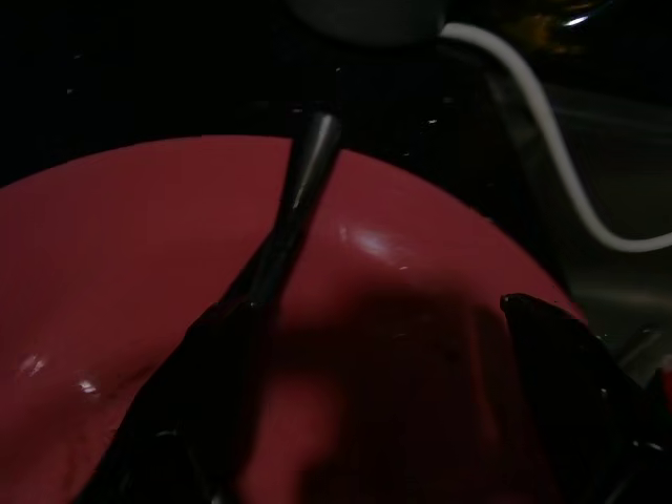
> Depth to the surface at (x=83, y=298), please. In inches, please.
4.6 in.
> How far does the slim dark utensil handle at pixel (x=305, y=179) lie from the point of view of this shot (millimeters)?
143 mm.
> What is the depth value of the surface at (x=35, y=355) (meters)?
0.105 m.
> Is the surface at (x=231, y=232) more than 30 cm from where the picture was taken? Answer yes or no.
No.
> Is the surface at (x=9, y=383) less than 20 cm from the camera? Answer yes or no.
Yes.
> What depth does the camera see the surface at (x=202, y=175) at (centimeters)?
14.0 cm.
